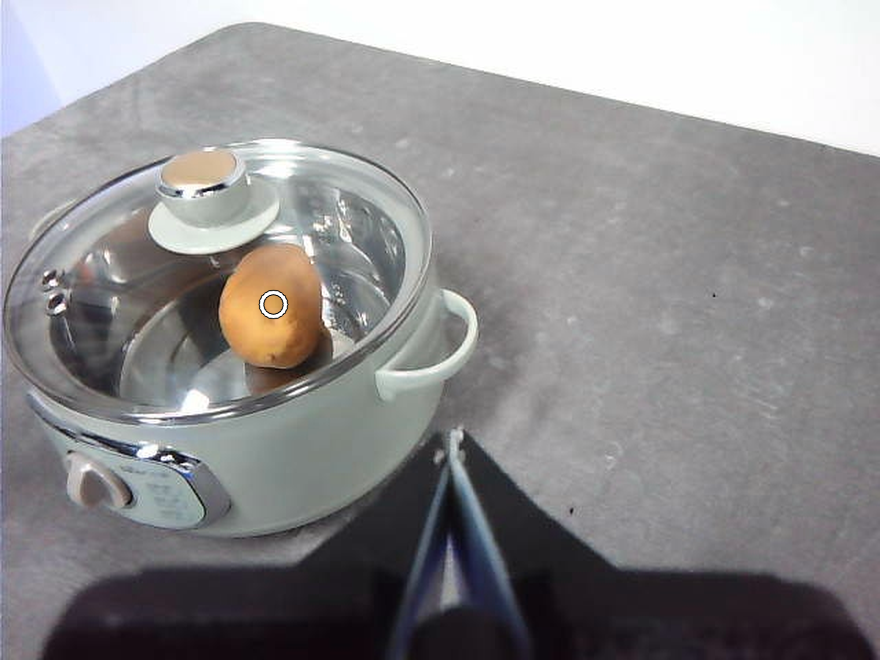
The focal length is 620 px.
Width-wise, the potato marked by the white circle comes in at 6.3 cm.
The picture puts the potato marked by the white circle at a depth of 38.3 cm.
